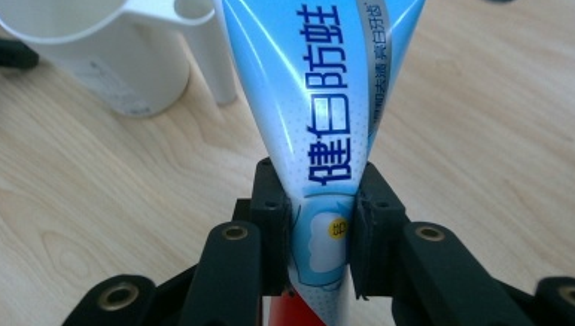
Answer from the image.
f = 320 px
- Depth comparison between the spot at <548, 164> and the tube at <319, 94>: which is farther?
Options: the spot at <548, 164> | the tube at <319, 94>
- the spot at <548, 164>
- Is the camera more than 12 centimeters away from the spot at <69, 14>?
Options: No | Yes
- Yes
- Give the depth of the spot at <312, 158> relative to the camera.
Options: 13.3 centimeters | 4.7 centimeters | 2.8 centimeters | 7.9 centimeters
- 7.9 centimeters
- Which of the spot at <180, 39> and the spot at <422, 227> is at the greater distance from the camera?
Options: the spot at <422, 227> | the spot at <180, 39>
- the spot at <180, 39>
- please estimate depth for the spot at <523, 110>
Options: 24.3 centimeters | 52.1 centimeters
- 24.3 centimeters
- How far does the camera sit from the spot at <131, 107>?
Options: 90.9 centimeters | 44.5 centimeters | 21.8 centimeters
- 21.8 centimeters
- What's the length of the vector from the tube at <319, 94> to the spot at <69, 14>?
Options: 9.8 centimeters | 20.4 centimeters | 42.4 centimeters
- 20.4 centimeters
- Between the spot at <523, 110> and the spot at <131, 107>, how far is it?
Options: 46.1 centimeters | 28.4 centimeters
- 28.4 centimeters
